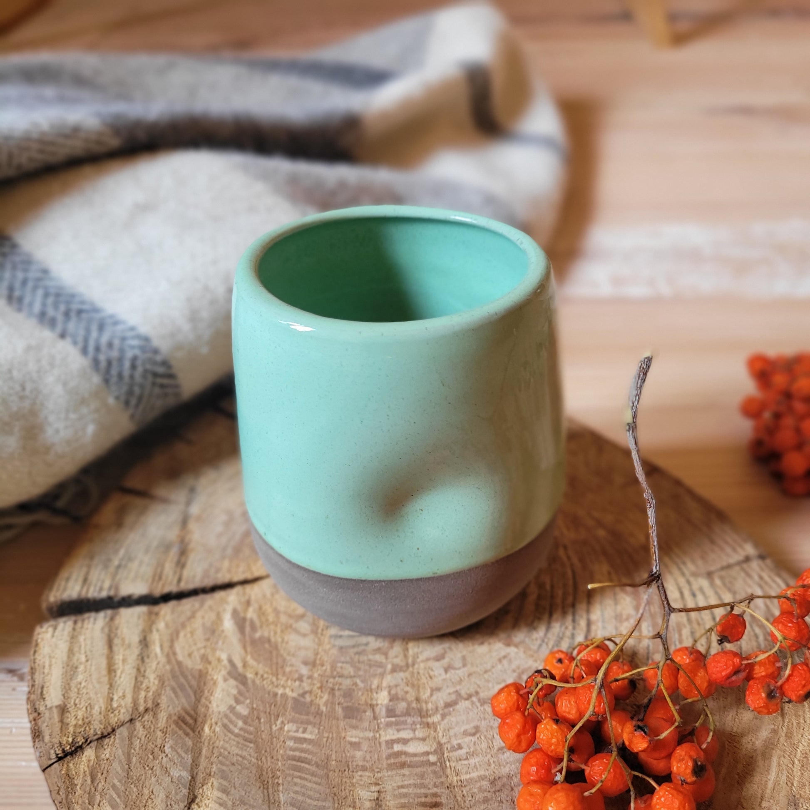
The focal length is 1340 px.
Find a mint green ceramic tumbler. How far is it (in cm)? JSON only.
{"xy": [398, 413], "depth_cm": 32.2}
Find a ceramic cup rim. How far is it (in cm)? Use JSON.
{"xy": [392, 326], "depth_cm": 31.6}
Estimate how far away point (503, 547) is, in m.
0.346
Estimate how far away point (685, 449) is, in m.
0.470
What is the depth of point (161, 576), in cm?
39.9
